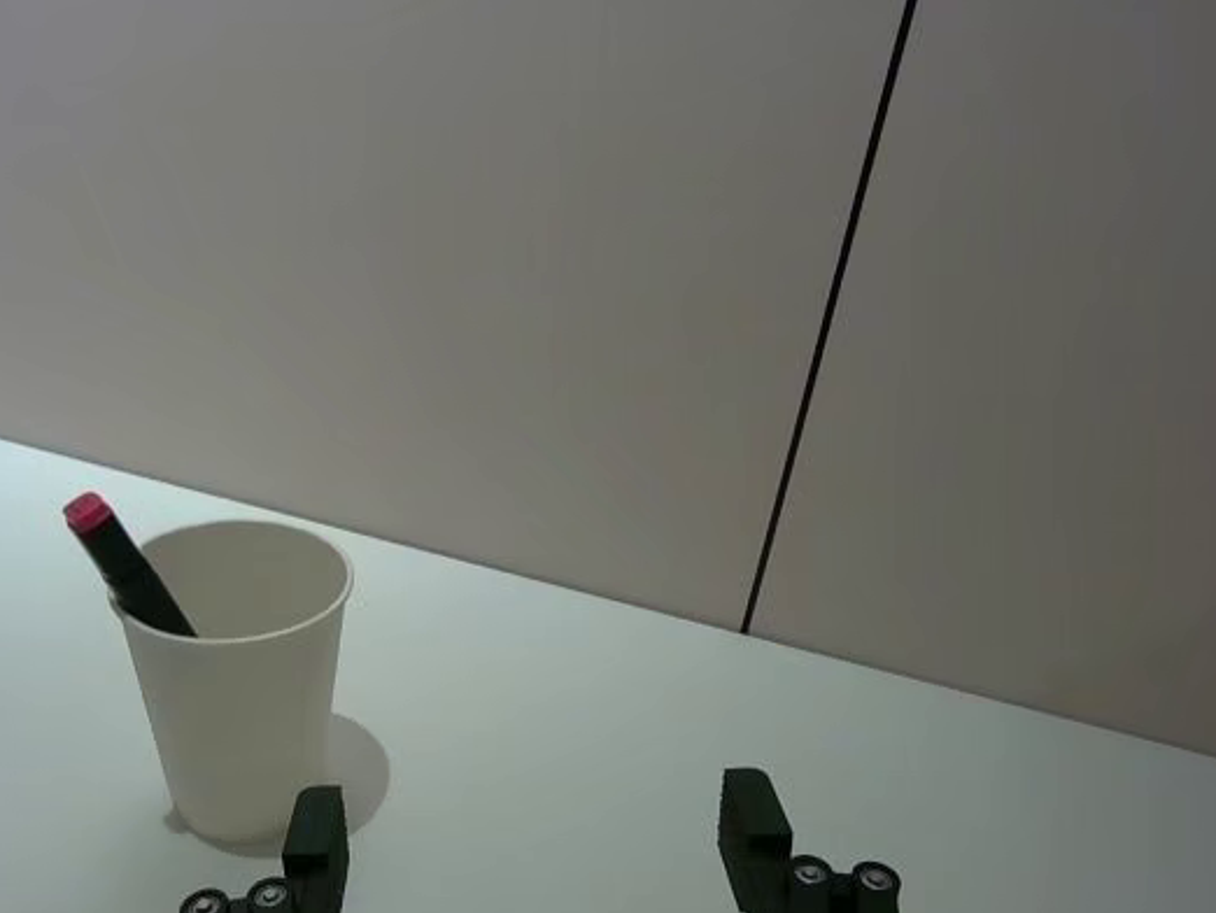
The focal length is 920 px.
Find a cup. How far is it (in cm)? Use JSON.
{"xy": [234, 699], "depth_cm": 33.0}
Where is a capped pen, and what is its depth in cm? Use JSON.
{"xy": [119, 564], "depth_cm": 31.2}
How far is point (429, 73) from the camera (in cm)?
45.9
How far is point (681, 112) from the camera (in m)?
0.432
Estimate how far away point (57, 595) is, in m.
0.518
